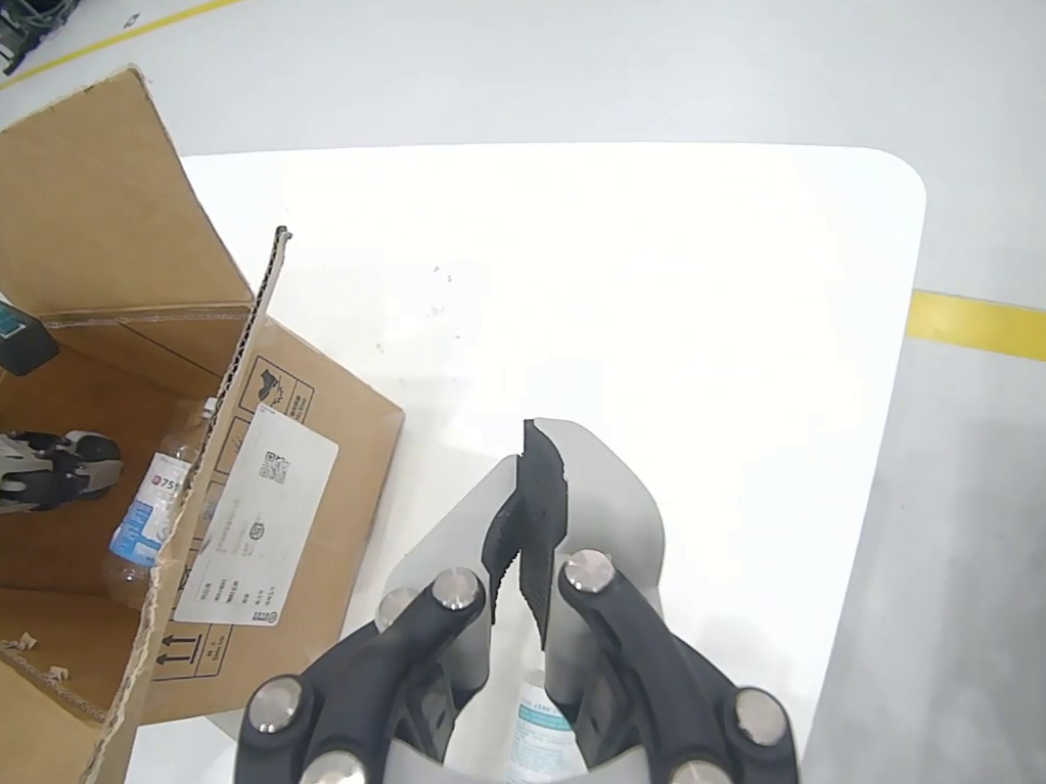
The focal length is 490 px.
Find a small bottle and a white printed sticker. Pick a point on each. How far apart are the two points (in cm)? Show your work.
Small bottle: at (140, 535), depth ≈ 40.1 cm
White printed sticker: at (254, 543), depth ≈ 29.4 cm
Offset in the image plane ≈ 15.8 cm
Depth offset = 40.1 - 29.4 = 10.7 cm
Distance = sqrt(offset in the image plane^2 + depth offset^2) = sqrt(15.8^2 + 10.7^2) = 19.1 cm
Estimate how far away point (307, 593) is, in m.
0.345
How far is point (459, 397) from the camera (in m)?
0.413
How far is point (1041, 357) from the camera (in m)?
0.782
